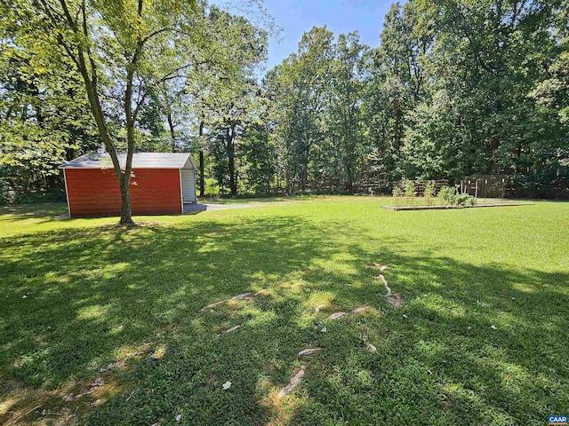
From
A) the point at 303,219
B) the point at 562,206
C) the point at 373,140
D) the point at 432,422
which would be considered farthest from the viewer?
the point at 373,140

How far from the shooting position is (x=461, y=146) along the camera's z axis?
17984mm

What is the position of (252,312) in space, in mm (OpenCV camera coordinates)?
(-335, 1033, 2707)

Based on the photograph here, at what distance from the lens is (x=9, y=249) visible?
556cm

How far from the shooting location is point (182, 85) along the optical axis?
927cm

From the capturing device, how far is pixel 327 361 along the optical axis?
1.98 m

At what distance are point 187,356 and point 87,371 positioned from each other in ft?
2.32

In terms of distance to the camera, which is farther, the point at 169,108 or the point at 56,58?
the point at 169,108

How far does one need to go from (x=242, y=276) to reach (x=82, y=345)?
1876 millimetres

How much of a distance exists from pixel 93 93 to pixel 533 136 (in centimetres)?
2115

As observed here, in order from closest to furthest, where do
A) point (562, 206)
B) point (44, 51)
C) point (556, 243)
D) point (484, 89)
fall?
point (556, 243)
point (44, 51)
point (562, 206)
point (484, 89)

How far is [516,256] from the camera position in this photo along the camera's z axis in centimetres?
416

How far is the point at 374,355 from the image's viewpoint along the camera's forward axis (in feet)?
6.68

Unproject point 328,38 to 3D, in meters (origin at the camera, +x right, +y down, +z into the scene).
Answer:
(4.07, -16.14, 24.22)

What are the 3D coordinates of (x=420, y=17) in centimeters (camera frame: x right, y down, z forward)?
(980, -1416, 1894)

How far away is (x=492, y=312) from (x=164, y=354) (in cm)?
303

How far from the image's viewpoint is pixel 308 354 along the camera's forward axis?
2.07 metres

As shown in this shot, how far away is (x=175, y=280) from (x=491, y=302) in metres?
3.79

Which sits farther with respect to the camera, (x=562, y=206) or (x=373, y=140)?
(x=373, y=140)

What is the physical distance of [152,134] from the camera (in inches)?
855

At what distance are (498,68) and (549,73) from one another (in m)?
2.64

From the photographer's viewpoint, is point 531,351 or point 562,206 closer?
point 531,351

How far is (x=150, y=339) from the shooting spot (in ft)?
7.59
